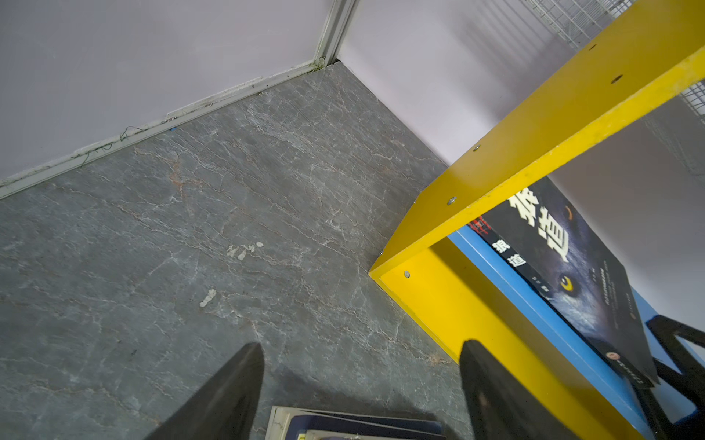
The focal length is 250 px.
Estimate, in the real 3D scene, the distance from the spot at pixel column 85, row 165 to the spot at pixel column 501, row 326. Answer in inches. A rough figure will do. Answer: 21 in
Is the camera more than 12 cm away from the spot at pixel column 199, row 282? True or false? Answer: true
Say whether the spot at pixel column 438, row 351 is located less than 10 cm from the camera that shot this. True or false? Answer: false
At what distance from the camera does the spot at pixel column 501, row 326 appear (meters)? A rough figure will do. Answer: 0.38 m
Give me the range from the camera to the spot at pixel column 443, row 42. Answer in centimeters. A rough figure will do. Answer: 46 cm
